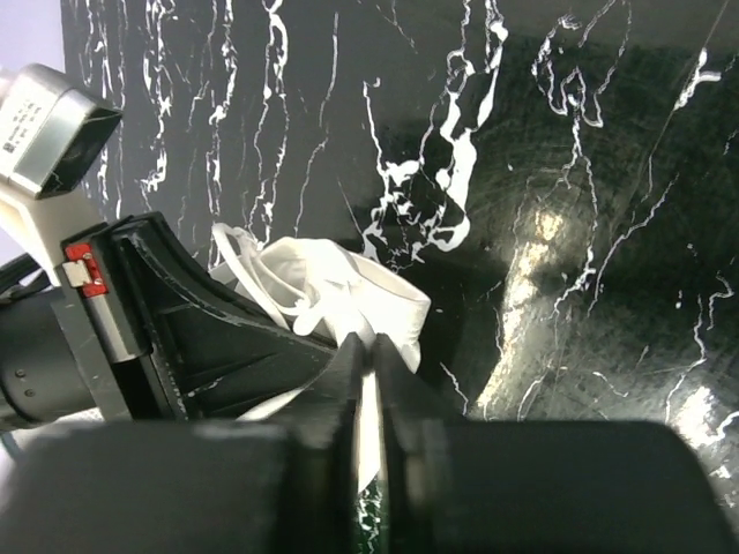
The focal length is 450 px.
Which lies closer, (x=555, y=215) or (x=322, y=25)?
(x=555, y=215)

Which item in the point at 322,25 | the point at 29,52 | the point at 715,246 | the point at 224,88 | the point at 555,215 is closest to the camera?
the point at 715,246

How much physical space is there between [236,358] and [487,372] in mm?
115

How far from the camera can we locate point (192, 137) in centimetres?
33.7

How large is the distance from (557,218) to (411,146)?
0.07 metres

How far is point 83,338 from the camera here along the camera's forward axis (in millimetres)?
169

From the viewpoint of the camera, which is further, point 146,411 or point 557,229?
point 146,411

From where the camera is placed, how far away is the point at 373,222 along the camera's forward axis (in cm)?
22.8

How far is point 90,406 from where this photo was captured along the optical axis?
19.1 cm

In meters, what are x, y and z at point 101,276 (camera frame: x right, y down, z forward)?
(-0.102, -0.002, 0.167)

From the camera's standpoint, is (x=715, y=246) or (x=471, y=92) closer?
(x=715, y=246)

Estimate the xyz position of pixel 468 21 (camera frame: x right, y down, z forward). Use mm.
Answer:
(37, -102, 176)

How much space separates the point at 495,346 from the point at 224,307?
121 millimetres

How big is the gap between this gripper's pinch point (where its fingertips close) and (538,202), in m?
0.08

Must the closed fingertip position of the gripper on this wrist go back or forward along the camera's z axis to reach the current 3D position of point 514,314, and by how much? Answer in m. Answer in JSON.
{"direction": "forward", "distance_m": 0.036}

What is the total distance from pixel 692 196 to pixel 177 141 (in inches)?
13.50

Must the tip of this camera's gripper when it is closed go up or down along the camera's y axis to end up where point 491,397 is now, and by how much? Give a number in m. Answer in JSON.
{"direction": "down", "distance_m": 0.032}

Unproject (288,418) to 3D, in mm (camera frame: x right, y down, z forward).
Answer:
(-15, 23, 76)

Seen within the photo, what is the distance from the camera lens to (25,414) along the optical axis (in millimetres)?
182

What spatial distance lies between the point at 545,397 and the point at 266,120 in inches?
8.57

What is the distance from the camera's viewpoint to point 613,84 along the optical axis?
0.15m

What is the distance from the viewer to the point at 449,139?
0.19 meters

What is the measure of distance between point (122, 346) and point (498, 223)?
0.514ft

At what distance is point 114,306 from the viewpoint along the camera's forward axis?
17.1cm

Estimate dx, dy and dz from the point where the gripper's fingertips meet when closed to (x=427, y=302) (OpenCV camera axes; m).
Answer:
(0.023, -0.011, 0.032)

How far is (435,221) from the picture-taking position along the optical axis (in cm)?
20.3

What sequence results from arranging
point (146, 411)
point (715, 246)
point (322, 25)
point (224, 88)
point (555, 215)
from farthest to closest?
1. point (224, 88)
2. point (322, 25)
3. point (146, 411)
4. point (555, 215)
5. point (715, 246)
